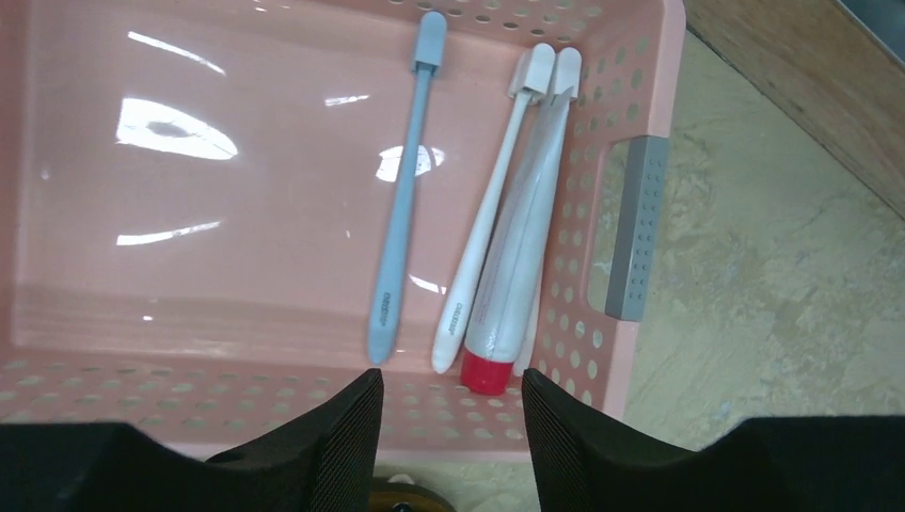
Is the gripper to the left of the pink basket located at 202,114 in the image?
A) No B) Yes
A) No

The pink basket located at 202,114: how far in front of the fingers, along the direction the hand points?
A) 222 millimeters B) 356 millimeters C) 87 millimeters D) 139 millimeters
D) 139 millimeters

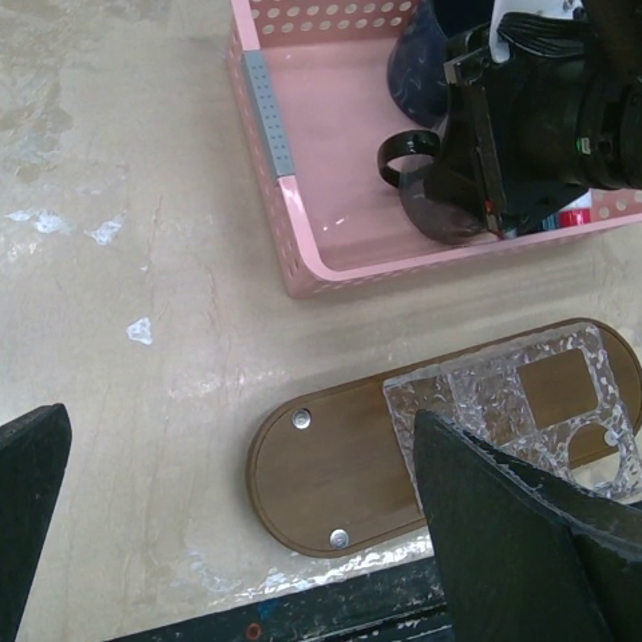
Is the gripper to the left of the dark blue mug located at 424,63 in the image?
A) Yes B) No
A) Yes

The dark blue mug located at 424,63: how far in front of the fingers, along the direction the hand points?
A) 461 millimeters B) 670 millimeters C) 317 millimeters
C) 317 millimeters

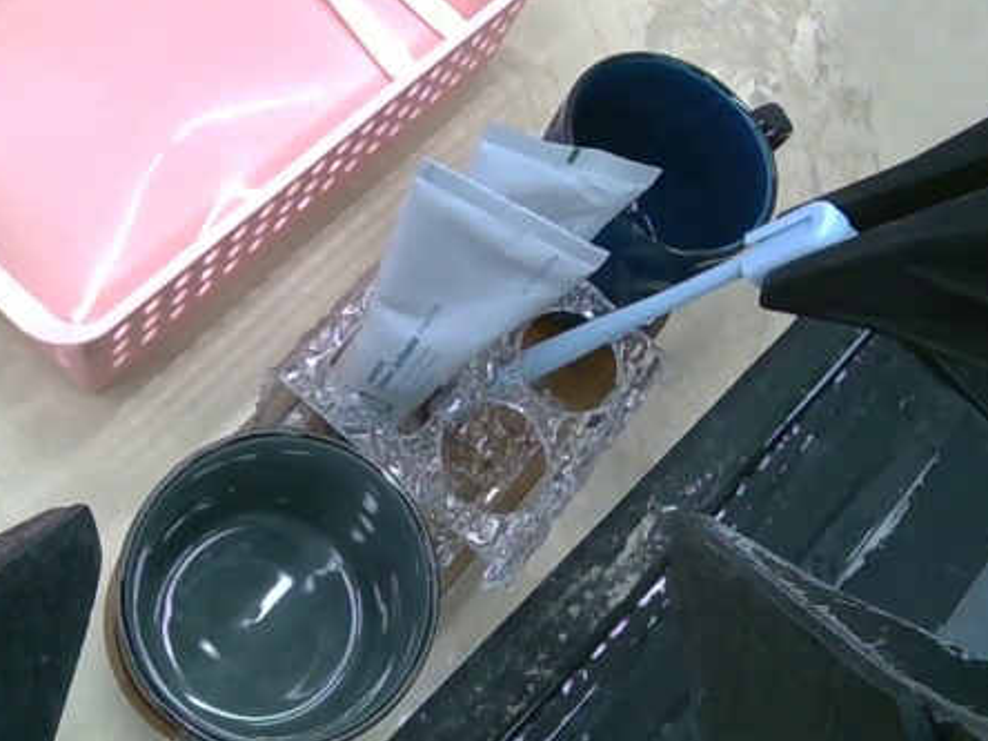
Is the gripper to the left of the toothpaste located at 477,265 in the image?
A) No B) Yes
B) Yes

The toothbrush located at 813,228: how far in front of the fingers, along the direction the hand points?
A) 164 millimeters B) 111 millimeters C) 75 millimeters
B) 111 millimeters

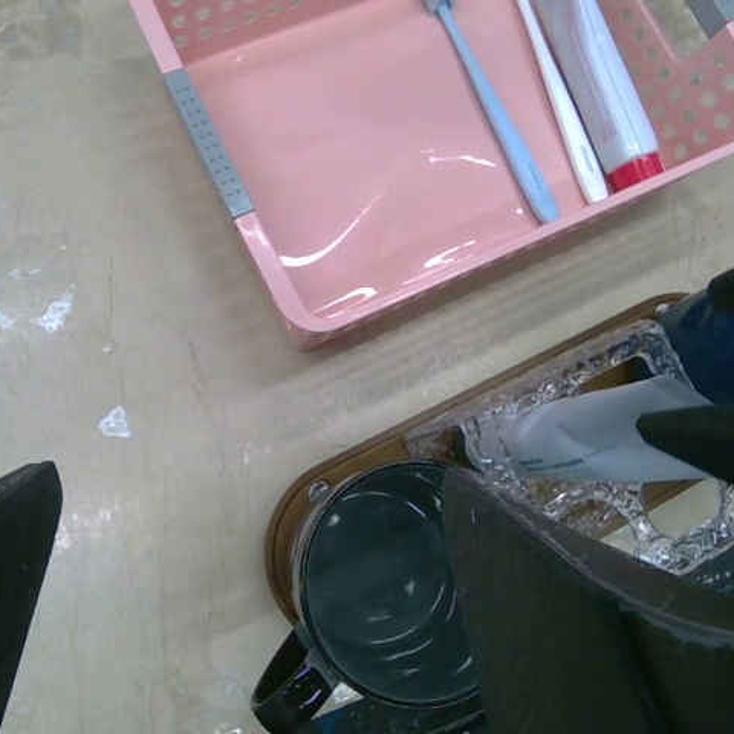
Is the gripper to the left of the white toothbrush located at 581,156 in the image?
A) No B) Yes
B) Yes

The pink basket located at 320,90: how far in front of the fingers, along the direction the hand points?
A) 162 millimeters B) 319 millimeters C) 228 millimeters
B) 319 millimeters

